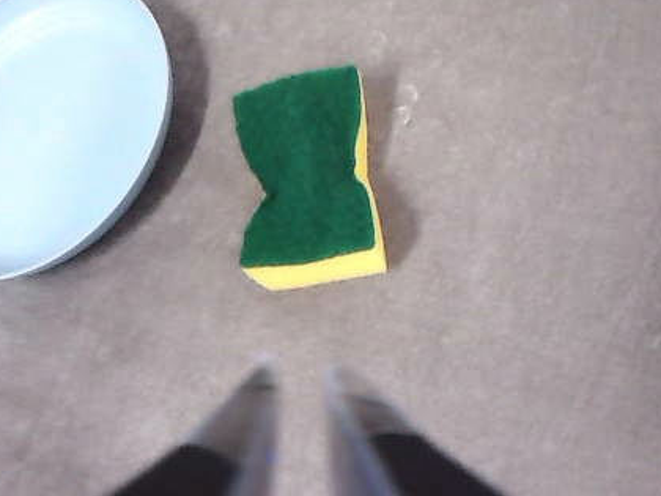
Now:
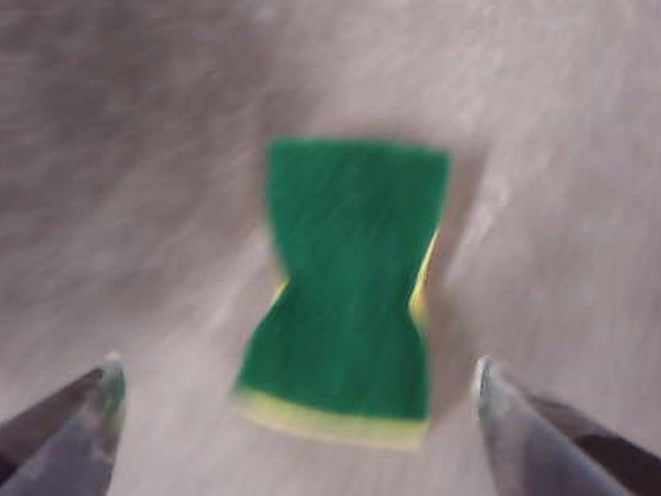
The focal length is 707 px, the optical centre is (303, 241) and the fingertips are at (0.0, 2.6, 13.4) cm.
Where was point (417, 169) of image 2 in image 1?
[336, 78]
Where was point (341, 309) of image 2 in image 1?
[303, 191]
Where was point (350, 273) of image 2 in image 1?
[304, 165]
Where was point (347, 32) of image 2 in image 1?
[280, 23]
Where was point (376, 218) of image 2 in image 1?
[314, 120]
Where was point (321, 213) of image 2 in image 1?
[274, 130]
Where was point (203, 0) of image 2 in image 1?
[177, 36]
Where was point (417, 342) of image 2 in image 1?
[360, 192]
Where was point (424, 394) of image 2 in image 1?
[372, 224]
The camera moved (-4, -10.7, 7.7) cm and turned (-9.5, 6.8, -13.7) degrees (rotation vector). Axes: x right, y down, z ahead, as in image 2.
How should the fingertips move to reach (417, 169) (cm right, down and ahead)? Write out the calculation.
In image 1: (336, 78)
Lens distortion: small
With the camera's turn undone = (336, 78) rotated by (9.5, -6.8, 13.7) degrees = (306, -47)
Shift in y = -47 - 169 = -216 px
Pixels from centre = -47 - 241 = -288 px
Depth = (focal length * move down - pixels from centre * move ahead) / shift = (707 * (-10.7) - (-288) * 7.7) / (-216) = (-7564.9 - (-2217.6)) / (-216) = -5347.3 / (-216) = 24.8 cm
Right of the camera = (x - centre x) * depth / focal length = (417 - 303) * 24.8 / 707 = 4.0 cm
Down from the camera = (y - centre y) * depth / focal length = (169 - 241) * 24.8 / 707 = -2.5 cm
Offset = (right, down, depth) - fingertips = (4.0, -2.5, 24.8) - (0.0, 2.6, 13.4) = (4.0, -5.1, 11.4) cm
Between the fingers? no
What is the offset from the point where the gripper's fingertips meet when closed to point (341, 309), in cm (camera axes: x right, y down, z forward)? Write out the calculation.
In image 1: (303, 191)
Lens distortion: small
With the camera's turn undone = (303, 191) rotated by (9.5, -6.8, 13.7) degrees = (245, 62)
Shift in y = 62 - 309 = -247 px
Pixels from centre = 62 - 241 = -179 px
Depth = (focal length * move down - pixels from centre * move ahead) / shift = (707 * (-10.7) - (-179) * 7.7) / (-247) = (-7564.9 - (-1378.3)) / (-247) = -6186.6 / (-247) = 25.0 cm
Right of the camera = (x - centre x) * depth / focal length = (341 - 303) * 25.0 / 707 = 1.3 cm
Down from the camera = (y - centre y) * depth / focal length = (309 - 241) * 25.0 / 707 = 2.4 cm
Offset = (right, down, depth) - fingertips = (1.3, 2.4, 25.0) - (0.0, 2.6, 13.4) = (1.3, -0.2, 11.6) cm
Between the fingers? no
